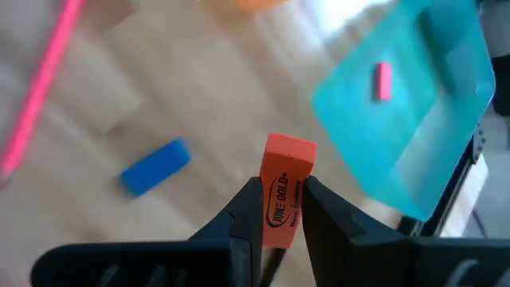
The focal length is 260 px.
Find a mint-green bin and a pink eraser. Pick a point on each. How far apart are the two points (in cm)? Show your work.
Mint-green bin: pixel (401, 136), depth: about 36.6 cm
Pink eraser: pixel (383, 66), depth: about 32.7 cm
Difference in the image plane: about 9.8 cm
Depth difference = 36.6 - 32.7 = 3.9 cm
Straight-line distance = sqrt(difference in the image plane^2 + depth difference^2) = sqrt(9.8^2 + 3.9^2) = 10.5 cm
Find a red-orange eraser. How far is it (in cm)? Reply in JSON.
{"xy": [291, 151], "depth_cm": 9.5}
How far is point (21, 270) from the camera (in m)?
0.162
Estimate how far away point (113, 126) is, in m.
0.185
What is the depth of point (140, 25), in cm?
19.1
